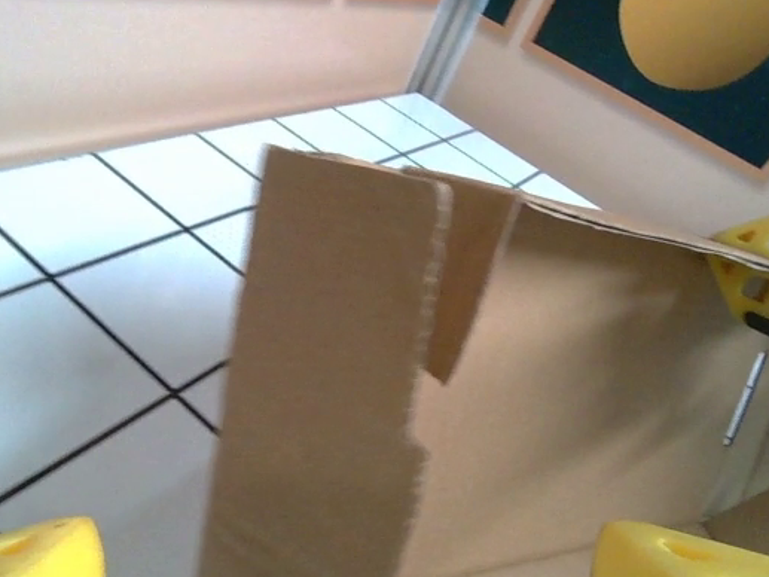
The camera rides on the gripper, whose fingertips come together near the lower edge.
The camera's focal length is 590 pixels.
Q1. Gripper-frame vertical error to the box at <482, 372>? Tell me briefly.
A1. The gripper should go 1.4 inches down.

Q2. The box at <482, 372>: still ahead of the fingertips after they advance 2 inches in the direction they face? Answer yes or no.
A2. yes

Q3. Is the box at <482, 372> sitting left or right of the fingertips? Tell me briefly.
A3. Confirmed: right.

